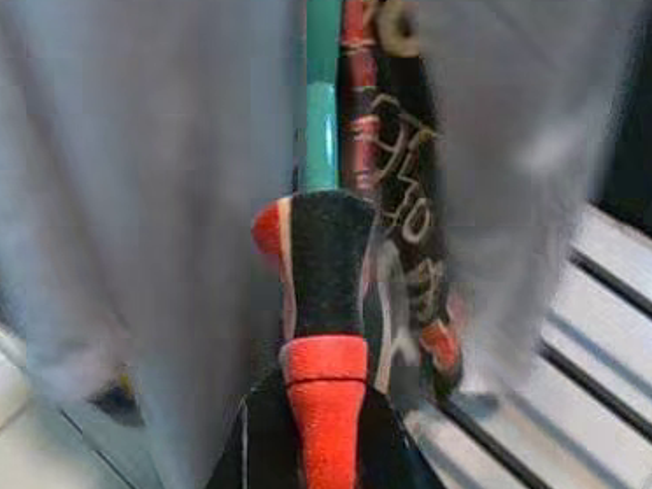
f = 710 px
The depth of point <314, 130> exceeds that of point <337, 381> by 30 mm.
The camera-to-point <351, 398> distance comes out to 80 mm.
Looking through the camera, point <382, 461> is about 78 mm away.
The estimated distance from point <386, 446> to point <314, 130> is 52 mm.
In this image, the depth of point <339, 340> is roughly 84 mm.
